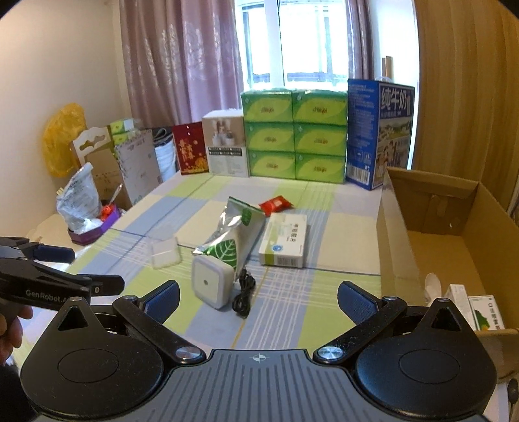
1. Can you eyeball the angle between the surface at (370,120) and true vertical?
1 deg.
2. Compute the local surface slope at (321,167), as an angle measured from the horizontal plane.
90 deg.
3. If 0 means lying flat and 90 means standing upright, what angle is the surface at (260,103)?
87 deg.
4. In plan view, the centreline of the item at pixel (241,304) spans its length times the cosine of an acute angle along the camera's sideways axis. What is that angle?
84 deg.
